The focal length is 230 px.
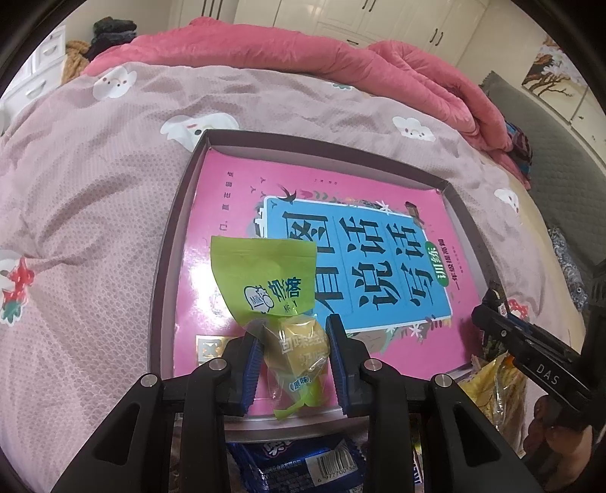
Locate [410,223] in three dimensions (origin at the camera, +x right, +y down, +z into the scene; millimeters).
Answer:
(119, -38, 226)

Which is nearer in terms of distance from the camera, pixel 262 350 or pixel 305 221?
pixel 262 350

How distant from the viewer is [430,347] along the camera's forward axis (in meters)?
0.158

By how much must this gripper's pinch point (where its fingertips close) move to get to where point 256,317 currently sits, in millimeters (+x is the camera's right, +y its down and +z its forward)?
(-19, -8, -25)

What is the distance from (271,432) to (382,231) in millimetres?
183

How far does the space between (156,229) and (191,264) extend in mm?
41

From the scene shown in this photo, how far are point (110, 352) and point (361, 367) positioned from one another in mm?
136

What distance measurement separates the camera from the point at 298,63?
434mm

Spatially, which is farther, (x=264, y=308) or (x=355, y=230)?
(x=355, y=230)

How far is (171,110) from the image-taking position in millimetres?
217

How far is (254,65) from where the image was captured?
407mm

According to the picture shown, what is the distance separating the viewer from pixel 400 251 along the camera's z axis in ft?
0.655

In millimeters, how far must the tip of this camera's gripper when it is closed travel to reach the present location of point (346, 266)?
66

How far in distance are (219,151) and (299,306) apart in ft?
0.535

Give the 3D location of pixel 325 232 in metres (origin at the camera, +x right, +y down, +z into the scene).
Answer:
(0.022, -0.022, 0.188)

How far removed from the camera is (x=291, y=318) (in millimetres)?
111

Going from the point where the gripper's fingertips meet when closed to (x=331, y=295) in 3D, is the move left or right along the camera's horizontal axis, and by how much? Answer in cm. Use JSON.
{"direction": "right", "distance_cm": 2.4}

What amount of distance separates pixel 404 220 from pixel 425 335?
12.0cm

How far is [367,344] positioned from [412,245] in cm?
11.5

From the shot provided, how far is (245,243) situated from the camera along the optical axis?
0.114 metres

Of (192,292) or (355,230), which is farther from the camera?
(355,230)

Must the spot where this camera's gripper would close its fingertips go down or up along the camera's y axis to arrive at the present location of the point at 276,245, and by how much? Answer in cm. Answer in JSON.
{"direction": "up", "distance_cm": 4.2}

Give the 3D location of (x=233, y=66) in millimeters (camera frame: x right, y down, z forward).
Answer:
(-150, -446, 388)

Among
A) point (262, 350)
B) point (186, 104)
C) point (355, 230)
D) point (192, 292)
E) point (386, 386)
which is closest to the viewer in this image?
point (386, 386)

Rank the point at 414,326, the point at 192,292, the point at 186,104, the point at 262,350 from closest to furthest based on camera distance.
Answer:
the point at 262,350 < the point at 192,292 < the point at 414,326 < the point at 186,104

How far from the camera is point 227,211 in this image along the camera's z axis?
0.172 m

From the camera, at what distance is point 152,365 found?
0.085 metres
